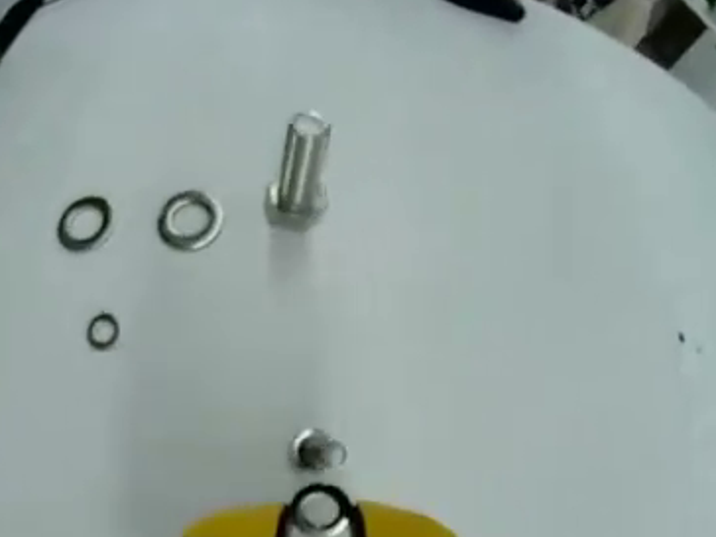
- distance camera to pixel <355, 181>: 24.3 cm.
- camera range to pixel <654, 185>: 34.5 cm.
- farther from camera (pixel <451, 156> vs pixel <518, 482>): Pixel <451, 156>.
- pixel <172, 406> distance from lens: 17.0 cm.
- pixel <101, 486> camera distance: 14.5 cm.
- est. distance pixel <172, 406> to pixel <518, 482>: 18.5 cm.
- pixel <56, 12> depth value: 26.7 cm.
